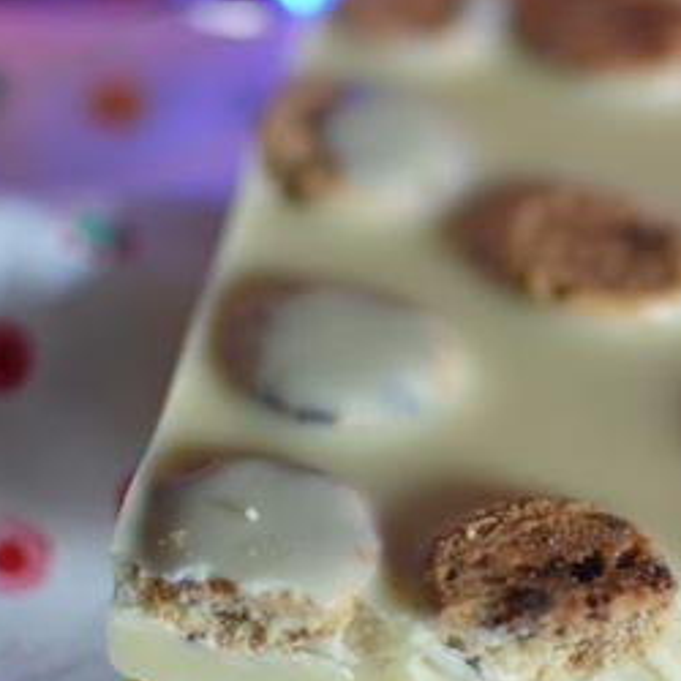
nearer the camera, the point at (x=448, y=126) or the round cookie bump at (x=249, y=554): The round cookie bump at (x=249, y=554)
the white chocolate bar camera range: 43.6 cm
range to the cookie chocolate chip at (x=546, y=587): 39.5 cm
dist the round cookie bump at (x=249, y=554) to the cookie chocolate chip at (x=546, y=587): 3.1 cm
